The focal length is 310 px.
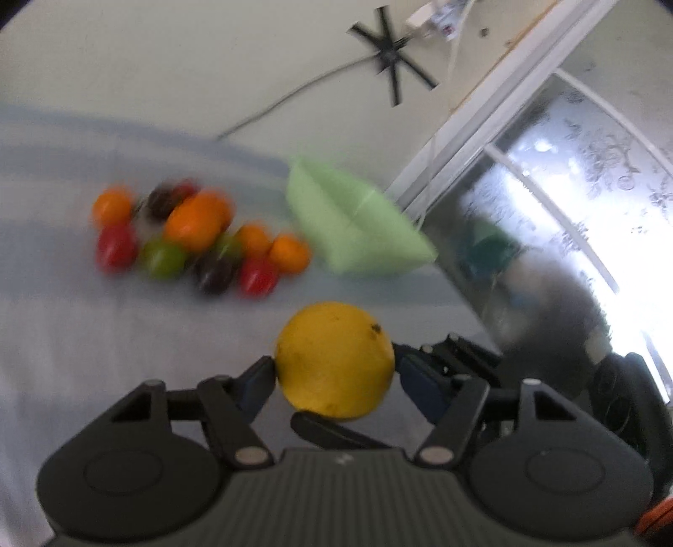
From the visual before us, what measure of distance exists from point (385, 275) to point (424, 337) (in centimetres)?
9.0

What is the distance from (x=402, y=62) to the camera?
43.2 cm

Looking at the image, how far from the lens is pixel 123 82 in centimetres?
25.3

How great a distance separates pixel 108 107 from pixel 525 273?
2.503ft

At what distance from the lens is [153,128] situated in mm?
314

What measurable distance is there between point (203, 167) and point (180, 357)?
0.245 m

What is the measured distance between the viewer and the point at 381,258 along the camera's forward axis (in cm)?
31.7

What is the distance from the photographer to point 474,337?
0.423m

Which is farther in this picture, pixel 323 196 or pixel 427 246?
pixel 427 246

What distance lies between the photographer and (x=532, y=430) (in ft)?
0.201

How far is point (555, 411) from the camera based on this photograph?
0.233 ft

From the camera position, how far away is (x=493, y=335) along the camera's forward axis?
61.5 cm

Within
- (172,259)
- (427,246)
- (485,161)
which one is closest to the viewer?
(172,259)

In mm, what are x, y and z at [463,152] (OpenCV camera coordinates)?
(269, -305, 621)

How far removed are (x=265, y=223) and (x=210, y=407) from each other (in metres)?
0.251

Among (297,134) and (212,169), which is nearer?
(212,169)

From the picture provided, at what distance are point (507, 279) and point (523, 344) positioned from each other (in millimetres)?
142

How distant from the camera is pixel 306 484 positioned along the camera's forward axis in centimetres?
5.1

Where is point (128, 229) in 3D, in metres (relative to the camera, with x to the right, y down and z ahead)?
(-0.130, -0.036, 0.154)

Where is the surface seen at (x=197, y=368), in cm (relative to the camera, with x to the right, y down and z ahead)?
(-8.2, 4.5, 15.9)

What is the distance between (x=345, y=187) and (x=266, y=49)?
0.774ft

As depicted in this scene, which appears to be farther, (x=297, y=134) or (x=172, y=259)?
(x=297, y=134)

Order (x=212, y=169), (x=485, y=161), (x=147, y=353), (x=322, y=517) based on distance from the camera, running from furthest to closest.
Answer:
1. (x=485, y=161)
2. (x=212, y=169)
3. (x=147, y=353)
4. (x=322, y=517)
